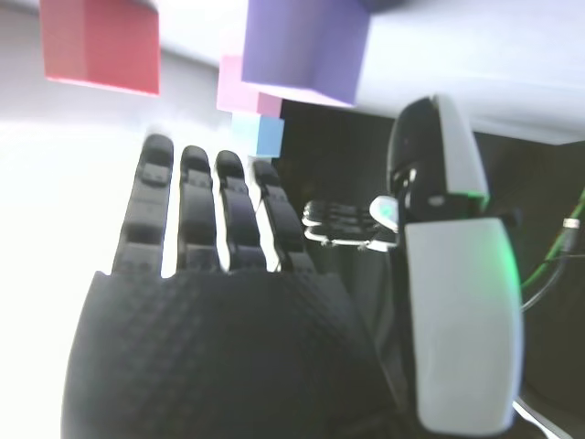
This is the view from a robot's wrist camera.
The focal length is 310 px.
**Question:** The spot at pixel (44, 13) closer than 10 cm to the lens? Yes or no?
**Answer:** No

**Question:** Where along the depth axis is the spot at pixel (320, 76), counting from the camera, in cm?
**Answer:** About 15.0 cm

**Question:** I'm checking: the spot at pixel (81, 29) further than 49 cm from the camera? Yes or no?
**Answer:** No

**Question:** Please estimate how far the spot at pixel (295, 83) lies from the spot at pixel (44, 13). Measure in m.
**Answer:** About 0.236 m

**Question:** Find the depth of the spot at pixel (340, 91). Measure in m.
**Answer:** About 0.166 m

